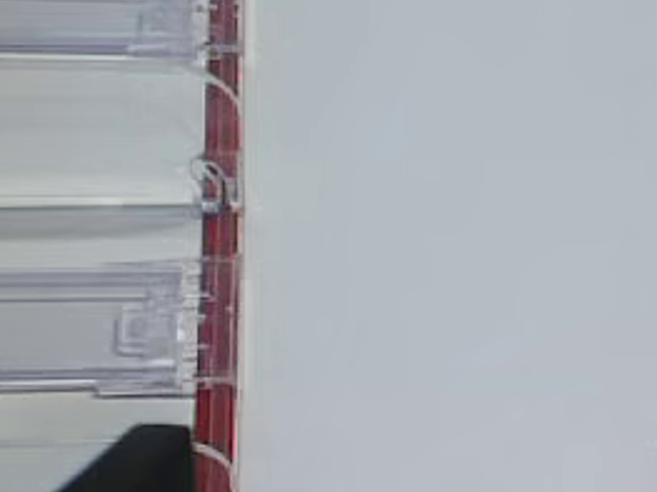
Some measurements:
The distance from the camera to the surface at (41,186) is 14 in.
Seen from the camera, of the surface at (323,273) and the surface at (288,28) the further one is the surface at (288,28).
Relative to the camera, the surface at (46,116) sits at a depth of 15 in.
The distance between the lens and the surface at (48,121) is 15 in.
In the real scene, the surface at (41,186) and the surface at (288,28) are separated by 4 in, point to point.
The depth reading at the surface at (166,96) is 15 in.
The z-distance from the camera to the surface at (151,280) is 13 in.
